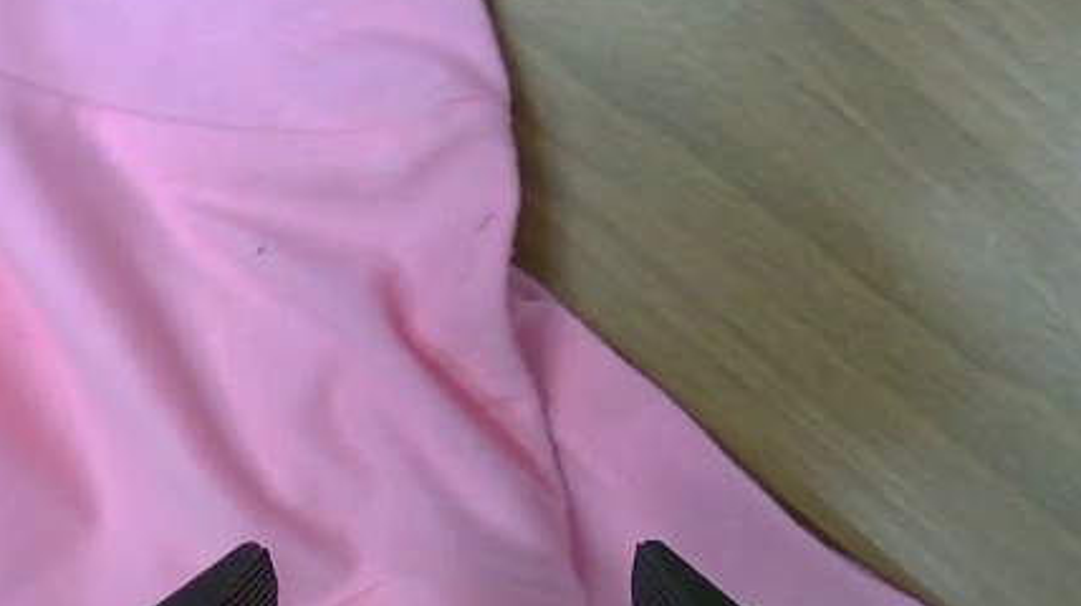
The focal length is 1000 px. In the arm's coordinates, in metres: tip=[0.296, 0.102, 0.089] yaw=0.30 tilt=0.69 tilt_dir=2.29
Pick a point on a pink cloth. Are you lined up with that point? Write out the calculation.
Pink cloth: at (94, 190)
Spot straight below the gripper: (566, 446)
Offset right in the image: about -0.110 m
Offset up in the image: about 0.054 m
Image right, in the arm's axes = (cos(yaw), sin(yaw)) = (cos(0.30), sin(0.30)) = (0.955, 0.296)
Image up, in the arm's axes = (-sin(yaw), cos(yaw)) = (-0.296, 0.955)
Move = offset right * image right + offset up * image up = -0.110 * (0.955, 0.296) + 0.054 * (-0.296, 0.955) = (-0.121, 0.019) m
Target = tip + move = (0.296, 0.102) + (-0.121, 0.019) = (0.175, 0.121) m
Length of the move = sqrt((-0.121)^2 + 0.019^2) = 0.122 m
Lined up (within 0.02 m)? 0.122 >= 0.02, so no
